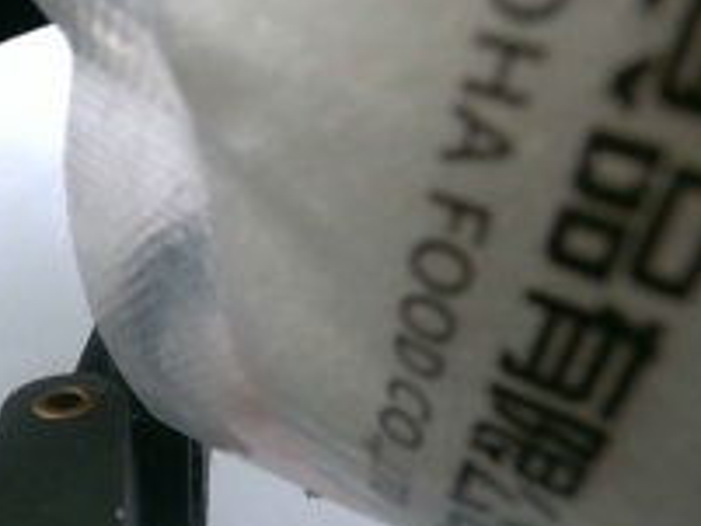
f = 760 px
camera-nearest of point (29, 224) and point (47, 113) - point (29, 224)
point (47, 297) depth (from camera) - 253 mm
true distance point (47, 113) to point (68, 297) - 108 mm
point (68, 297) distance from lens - 253 mm
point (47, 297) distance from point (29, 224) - 39 mm
